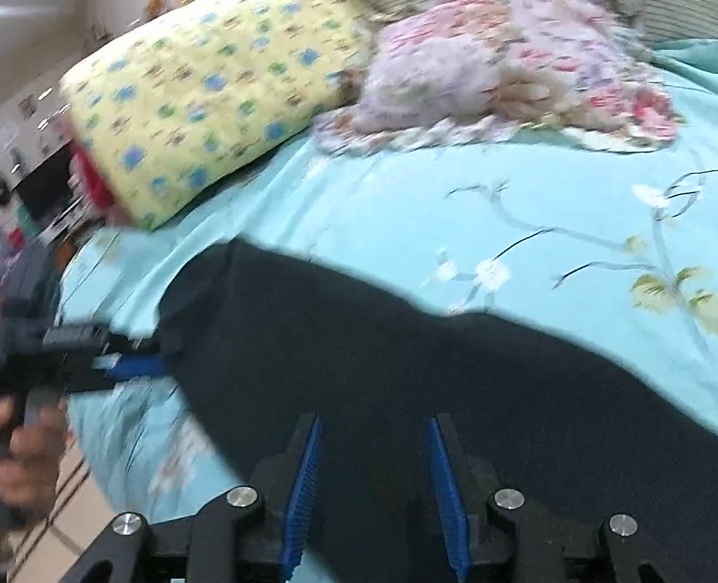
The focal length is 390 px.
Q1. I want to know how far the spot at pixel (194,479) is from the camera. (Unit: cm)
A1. 21.8

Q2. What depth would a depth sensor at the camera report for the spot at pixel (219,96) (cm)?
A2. 50.7

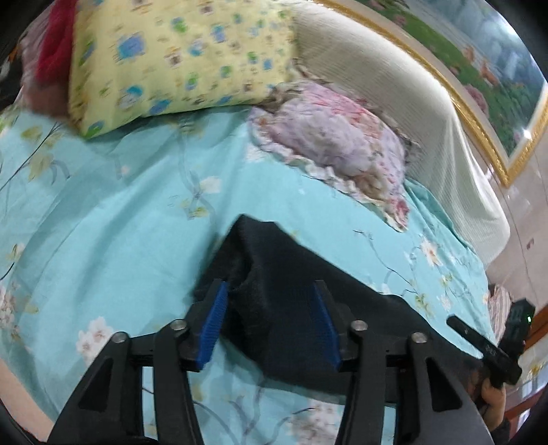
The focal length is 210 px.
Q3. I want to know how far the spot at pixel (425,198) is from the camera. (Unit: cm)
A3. 56.9

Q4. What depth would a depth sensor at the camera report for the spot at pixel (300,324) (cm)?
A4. 17.3

